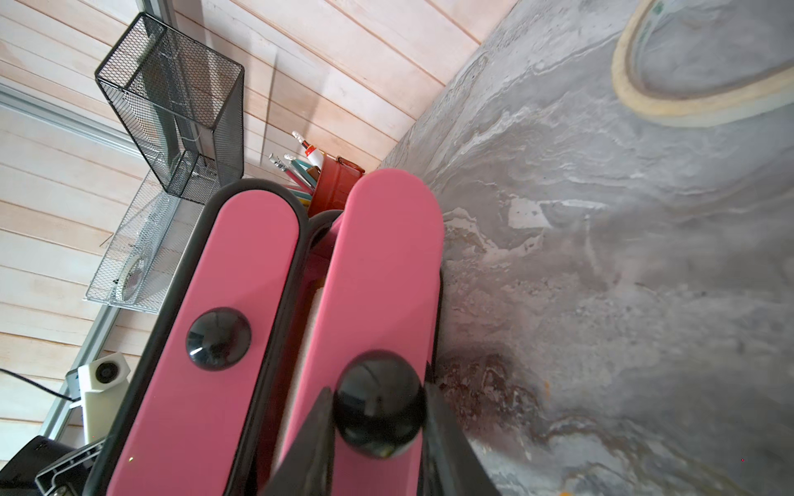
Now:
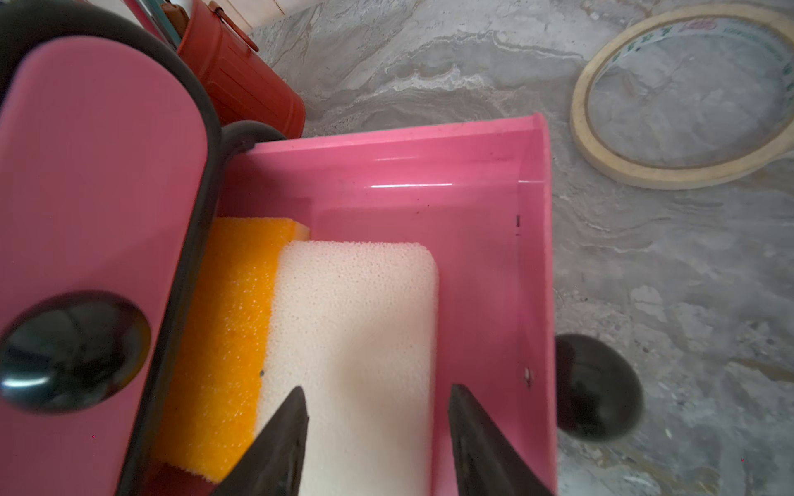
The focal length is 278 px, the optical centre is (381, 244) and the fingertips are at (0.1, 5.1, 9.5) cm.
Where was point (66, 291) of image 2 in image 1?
[220, 306]
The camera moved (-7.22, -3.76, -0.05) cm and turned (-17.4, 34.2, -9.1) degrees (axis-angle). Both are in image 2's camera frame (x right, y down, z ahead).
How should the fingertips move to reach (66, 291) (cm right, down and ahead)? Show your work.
Same point in image 1: (220, 306)
Lens distortion: small
With the camera's turn undone = (220, 306) rotated by (17.4, -34.2, 9.1) degrees = (-199, 161)
Shift in x = -199 − 66 = -265 px
Pixels from centre = -199 − 381 = -580 px
Depth = (focal length × move right − pixels from centre × move ahead) / shift = (278 × (-7.22) − (-580) × (-0.05)) / (-265) = (-2007.16 − 29) / (-265) = -2036.16 / (-265) = 7.7 cm
Right of the camera = (x − centre x) × depth / focal length = (66 − 381) × 7.7 / 278 = -8.7 cm
Down from the camera = (y − centre y) × depth / focal length = (291 − 244) × 7.7 / 278 = 1.3 cm
From the fingertips = (right, down, depth) − fingertips = (-8.7, 1.3, 7.7) − (0.1, 5.1, 9.5) = (-8.8, -3.8, -1.8) cm
Would the fingertips close on that exact spot? no
